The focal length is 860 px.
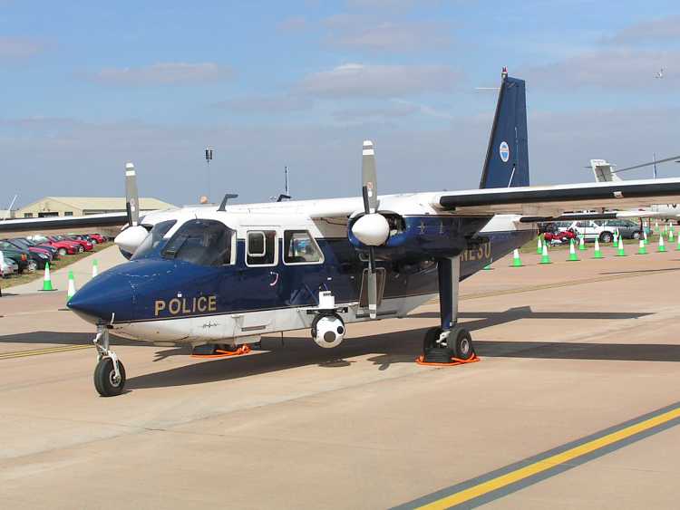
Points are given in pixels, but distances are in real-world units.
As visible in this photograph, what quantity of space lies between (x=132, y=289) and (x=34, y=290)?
25170 mm

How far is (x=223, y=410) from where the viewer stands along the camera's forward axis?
1042 centimetres

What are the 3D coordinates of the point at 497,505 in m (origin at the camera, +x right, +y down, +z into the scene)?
(1.16, 1.86, 6.38)

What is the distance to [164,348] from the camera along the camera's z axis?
16.7 m

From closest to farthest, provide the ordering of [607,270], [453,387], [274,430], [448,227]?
1. [274,430]
2. [453,387]
3. [448,227]
4. [607,270]

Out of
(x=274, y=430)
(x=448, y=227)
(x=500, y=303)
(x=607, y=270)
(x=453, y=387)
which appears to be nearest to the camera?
(x=274, y=430)

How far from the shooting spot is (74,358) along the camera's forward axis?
615 inches

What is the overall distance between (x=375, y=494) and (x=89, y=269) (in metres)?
38.6

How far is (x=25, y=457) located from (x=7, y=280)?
3236cm

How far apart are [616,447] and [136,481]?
4.36 m

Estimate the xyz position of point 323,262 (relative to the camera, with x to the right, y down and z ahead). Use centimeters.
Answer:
(-27, 12, 1380)

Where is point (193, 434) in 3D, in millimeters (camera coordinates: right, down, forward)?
(-1556, 1908, 9180)

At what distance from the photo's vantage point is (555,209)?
14.6 metres

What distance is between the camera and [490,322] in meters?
19.5

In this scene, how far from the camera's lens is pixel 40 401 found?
11.4 m

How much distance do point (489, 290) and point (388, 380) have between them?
16.6 m

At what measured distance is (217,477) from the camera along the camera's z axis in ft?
24.4

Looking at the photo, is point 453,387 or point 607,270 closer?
point 453,387

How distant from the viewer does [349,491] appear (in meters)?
6.89

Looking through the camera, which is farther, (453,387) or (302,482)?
(453,387)

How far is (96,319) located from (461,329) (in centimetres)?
585

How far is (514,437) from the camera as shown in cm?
861

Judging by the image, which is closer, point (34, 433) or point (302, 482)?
point (302, 482)
